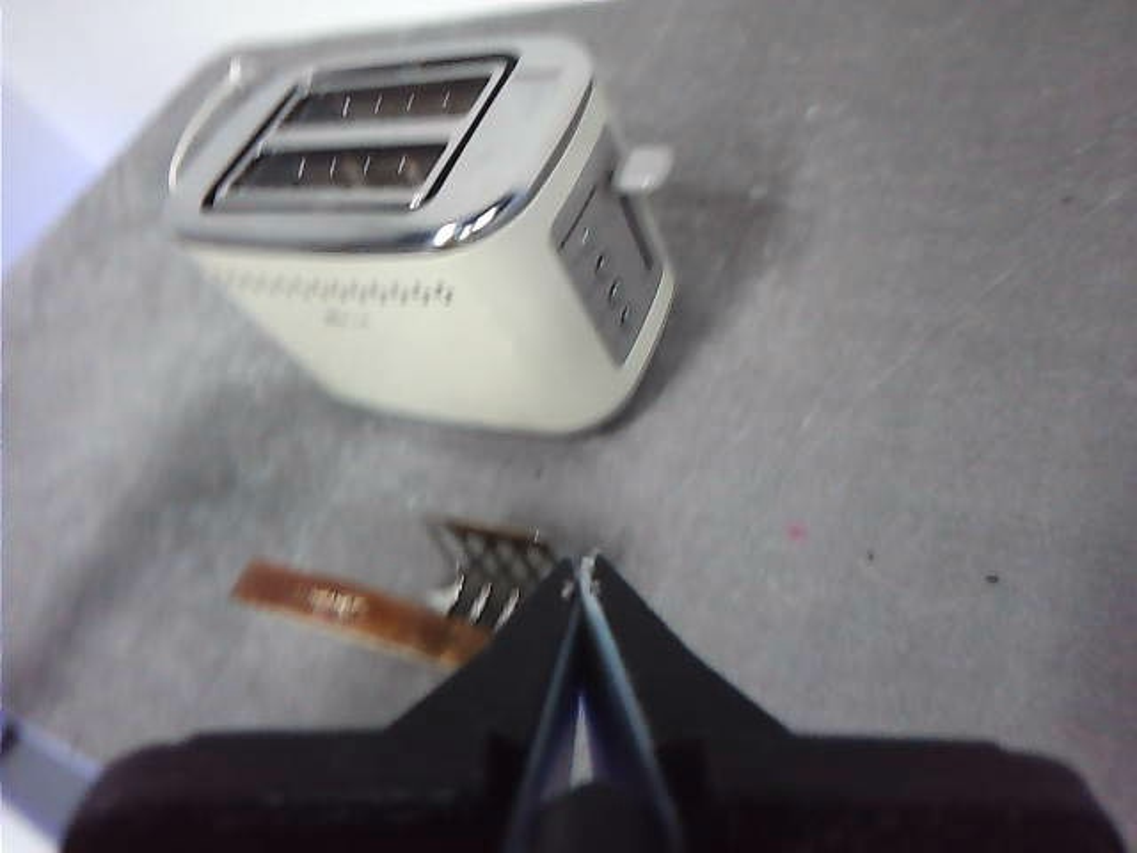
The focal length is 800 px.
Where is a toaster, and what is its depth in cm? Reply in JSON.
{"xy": [423, 217], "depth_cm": 35.8}
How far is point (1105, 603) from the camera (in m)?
0.342
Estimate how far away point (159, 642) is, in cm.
50.9
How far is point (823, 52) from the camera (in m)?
0.612
